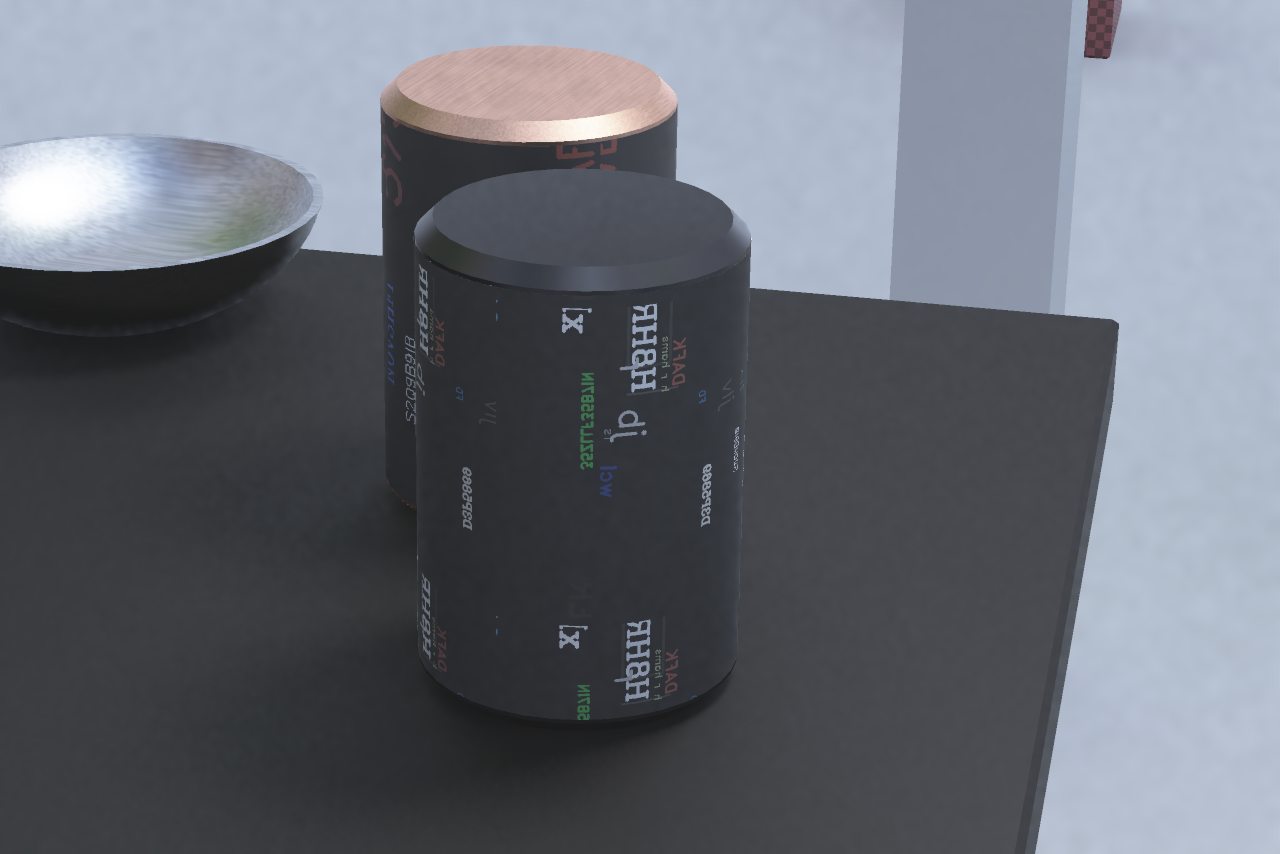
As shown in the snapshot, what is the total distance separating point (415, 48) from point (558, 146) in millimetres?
3068

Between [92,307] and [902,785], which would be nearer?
[902,785]

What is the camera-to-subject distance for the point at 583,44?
3813 millimetres

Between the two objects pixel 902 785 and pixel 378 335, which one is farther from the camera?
pixel 378 335

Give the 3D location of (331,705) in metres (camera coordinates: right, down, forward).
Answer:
(-0.070, 0.063, 0.710)

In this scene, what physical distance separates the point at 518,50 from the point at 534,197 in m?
0.12

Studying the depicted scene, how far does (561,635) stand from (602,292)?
0.264 ft

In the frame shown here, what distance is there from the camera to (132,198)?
984mm

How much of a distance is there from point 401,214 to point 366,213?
96.90 inches

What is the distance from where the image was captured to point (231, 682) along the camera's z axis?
28.32 inches

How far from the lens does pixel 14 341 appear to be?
0.91m

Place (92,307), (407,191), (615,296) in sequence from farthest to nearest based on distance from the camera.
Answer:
(92,307), (407,191), (615,296)

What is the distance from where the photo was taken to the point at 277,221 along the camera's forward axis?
37.75 inches

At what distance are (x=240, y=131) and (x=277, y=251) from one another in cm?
259.9

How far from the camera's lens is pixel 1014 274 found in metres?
2.04

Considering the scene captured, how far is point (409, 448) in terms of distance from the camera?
2.610 feet

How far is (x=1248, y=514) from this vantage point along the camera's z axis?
8.416ft

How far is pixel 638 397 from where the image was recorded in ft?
2.19

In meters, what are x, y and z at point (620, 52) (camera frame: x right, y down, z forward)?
(-0.023, -0.451, 3.784)

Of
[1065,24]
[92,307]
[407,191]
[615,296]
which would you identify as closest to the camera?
[615,296]

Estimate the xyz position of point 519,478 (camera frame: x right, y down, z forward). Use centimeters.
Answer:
(-2.6, 1.1, 67.5)

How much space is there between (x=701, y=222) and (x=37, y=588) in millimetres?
196

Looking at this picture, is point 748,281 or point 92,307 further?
point 92,307
